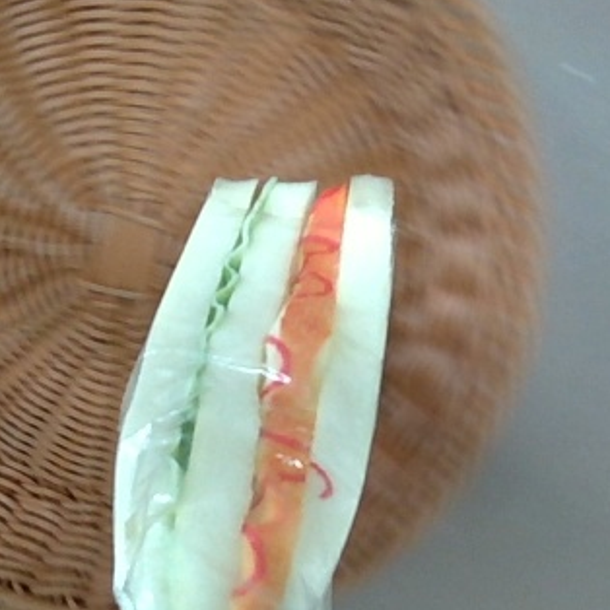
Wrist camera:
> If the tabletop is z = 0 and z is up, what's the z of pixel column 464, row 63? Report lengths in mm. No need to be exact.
About 55 millimeters.
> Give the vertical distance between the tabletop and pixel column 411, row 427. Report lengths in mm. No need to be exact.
About 35 millimeters.
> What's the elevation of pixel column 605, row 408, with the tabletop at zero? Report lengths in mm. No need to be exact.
About 0 millimeters.
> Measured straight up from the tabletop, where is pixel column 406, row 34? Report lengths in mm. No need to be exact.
About 40 millimeters.
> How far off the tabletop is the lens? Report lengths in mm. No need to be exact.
About 311 millimeters.
